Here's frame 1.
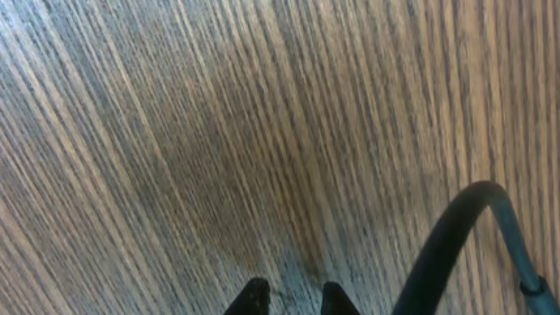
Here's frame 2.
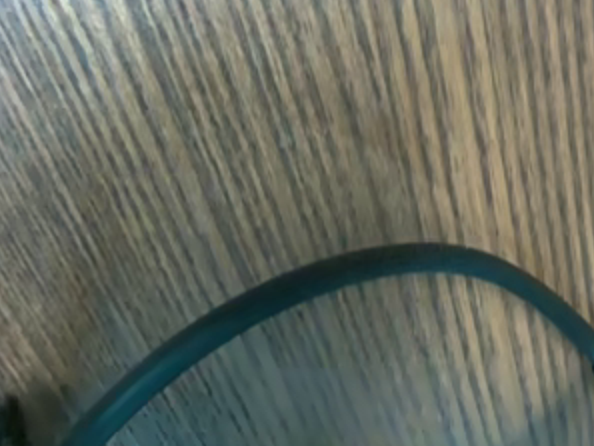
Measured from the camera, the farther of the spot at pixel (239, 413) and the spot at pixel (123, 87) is the spot at pixel (239, 413).
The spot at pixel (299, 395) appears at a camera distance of 110 mm.
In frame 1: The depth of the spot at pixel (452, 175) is 103 mm.
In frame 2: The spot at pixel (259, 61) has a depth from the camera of 89 mm.
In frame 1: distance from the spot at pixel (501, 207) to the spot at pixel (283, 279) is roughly 57 mm
